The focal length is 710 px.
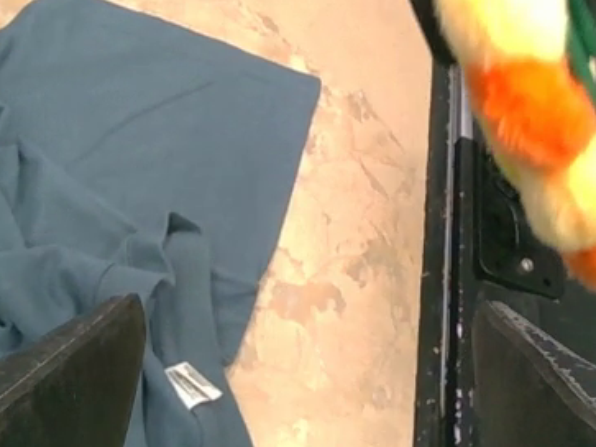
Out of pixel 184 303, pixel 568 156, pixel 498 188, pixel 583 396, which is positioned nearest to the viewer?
pixel 568 156

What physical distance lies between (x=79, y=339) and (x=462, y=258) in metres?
0.401

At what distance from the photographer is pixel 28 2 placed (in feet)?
1.548

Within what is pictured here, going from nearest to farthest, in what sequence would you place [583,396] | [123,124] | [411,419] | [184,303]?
[583,396]
[184,303]
[411,419]
[123,124]

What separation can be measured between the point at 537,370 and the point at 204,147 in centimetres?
37.8

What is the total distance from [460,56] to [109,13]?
1.522 feet

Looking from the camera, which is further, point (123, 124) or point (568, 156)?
point (123, 124)

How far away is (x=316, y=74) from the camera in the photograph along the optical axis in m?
0.539

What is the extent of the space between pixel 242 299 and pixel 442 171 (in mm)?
208

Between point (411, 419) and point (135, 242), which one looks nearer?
point (135, 242)

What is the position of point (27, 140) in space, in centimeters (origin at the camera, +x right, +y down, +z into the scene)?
(-15.4, -4.8, 41.3)

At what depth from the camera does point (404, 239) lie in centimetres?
48.5

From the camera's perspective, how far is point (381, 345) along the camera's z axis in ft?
1.417

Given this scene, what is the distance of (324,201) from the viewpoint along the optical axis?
1.562 ft

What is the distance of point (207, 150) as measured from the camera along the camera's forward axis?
460 mm

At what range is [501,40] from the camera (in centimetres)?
6.7

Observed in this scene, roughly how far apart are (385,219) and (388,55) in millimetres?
171

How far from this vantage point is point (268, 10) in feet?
1.832

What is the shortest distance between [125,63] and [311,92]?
0.134 meters

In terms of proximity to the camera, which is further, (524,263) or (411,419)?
(524,263)

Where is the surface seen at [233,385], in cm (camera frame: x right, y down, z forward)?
(-3.3, 8.6, 38.4)

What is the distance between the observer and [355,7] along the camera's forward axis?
0.606 metres

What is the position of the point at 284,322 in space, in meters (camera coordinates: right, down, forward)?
(-0.007, 0.057, 0.416)
